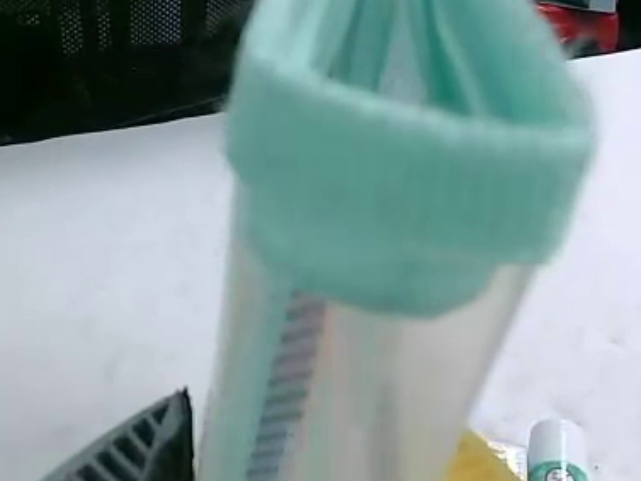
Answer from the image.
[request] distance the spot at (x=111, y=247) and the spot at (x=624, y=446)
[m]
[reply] ~0.253 metres.
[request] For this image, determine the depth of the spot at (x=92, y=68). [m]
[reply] ~0.614 metres.
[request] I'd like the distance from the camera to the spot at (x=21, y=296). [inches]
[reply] ~14.0 inches.
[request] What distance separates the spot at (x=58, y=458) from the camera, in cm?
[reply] ~28.4 centimetres.
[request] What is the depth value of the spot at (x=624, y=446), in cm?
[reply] ~31.5 centimetres.
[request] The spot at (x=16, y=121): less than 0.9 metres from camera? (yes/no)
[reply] Yes.
